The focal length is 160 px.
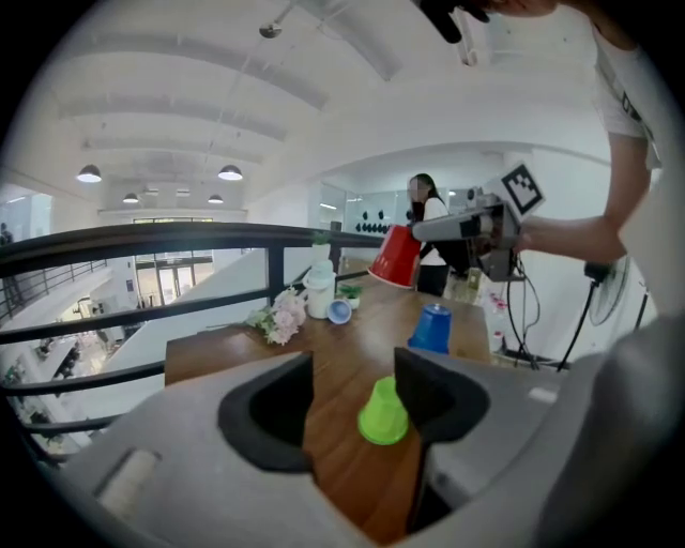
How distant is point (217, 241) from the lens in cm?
38.0

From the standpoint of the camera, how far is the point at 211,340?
30.5cm

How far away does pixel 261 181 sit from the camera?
4.30m

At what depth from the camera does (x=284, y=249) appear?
0.56m

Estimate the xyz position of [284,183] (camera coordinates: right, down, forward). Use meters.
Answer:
(-1.592, -2.146, 3.478)

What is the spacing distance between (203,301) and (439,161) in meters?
4.19

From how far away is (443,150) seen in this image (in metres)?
1.49

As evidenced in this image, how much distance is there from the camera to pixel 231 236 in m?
0.41

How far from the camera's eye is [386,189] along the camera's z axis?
3.79 meters

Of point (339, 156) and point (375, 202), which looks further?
point (375, 202)

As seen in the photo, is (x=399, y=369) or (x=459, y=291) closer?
(x=399, y=369)

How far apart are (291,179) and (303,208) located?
829mm

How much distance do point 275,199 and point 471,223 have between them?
15.437 ft

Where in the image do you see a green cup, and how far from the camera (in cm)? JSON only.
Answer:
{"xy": [382, 413], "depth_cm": 15.3}

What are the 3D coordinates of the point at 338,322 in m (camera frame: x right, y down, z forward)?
(-0.034, 0.154, 0.475)

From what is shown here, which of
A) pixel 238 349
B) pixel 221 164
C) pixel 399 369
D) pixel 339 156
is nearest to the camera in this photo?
pixel 399 369

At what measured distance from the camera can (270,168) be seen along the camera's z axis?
388.4 centimetres

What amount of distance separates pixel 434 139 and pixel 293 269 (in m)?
2.47
